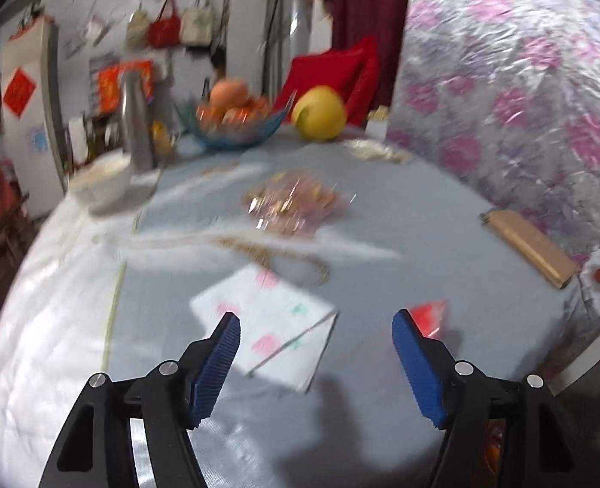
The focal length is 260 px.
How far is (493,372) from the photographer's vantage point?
158 millimetres

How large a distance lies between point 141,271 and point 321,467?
0.785 feet

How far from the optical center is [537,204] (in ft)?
1.300

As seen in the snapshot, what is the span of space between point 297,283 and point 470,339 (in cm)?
16.7

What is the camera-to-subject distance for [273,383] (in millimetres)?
163

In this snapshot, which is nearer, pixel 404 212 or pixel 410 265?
pixel 410 265

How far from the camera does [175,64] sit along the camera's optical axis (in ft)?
5.722

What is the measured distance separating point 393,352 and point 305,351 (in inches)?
2.69

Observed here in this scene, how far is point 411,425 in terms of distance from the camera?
0.134 m

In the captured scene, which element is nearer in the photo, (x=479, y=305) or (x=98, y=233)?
(x=479, y=305)

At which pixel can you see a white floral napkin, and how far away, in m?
(269, 320), 0.200 m

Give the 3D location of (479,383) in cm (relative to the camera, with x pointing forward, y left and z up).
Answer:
(5.7, -5.2, -4.2)

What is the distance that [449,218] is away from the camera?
13.74 inches

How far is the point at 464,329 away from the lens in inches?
7.69

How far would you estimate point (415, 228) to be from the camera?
1.052 feet

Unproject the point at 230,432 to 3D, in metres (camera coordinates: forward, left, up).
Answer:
(0.132, 0.046, -0.118)

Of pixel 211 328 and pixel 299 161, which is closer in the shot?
pixel 211 328

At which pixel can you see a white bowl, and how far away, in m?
(102,181), 0.290 m

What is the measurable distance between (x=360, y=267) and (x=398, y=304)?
0.056 meters
